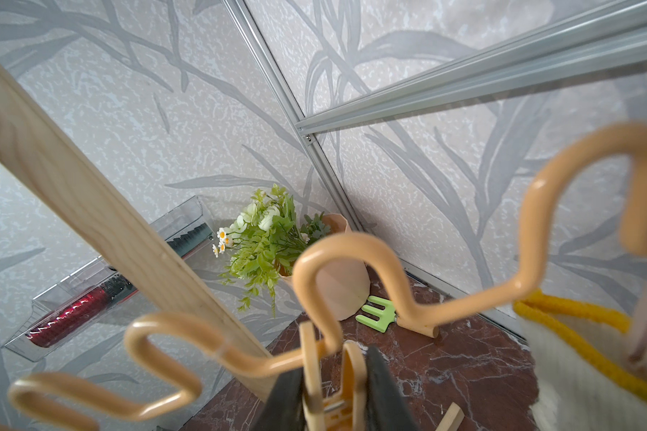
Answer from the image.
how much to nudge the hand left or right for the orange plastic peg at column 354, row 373 Right by 0.3 in.
